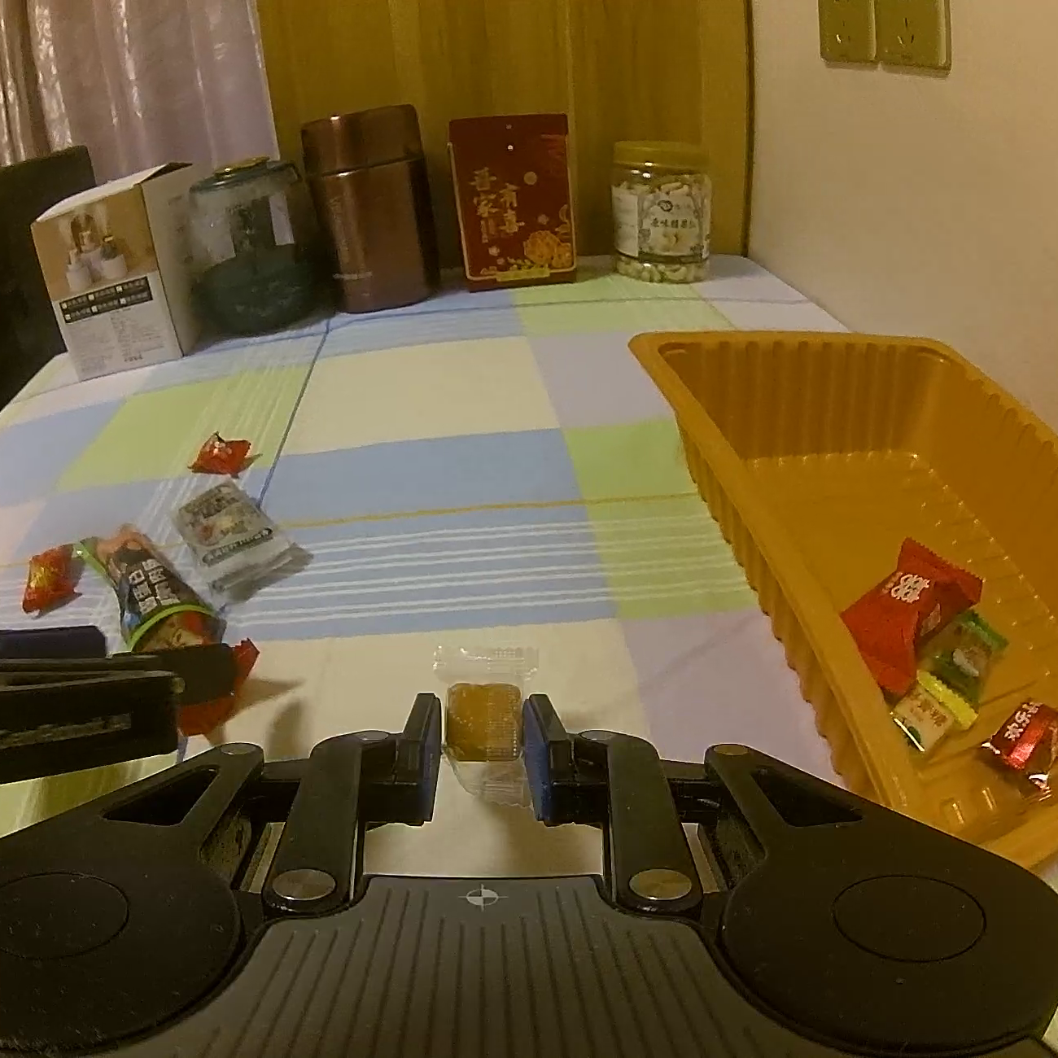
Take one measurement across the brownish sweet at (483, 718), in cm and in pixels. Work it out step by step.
Physical span ≈ 1.8 cm
Opposite edges: (482, 761), (484, 684)
Span in pixels = √((484 − 482)² + (761 − 684)²) = 77 px
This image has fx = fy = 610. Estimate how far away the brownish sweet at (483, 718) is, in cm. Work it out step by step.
Distance = focal length × physical span / span in pixels = 610 × 1.8 / 77 = 14.3 cm
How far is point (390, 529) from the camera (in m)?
0.289
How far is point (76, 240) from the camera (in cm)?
40.8
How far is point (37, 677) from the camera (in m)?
0.109
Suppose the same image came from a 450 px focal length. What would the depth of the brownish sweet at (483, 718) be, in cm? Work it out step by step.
Distance = focal length × physical span / span in pixels = 450 × 1.8 / 77 = 10.5 cm
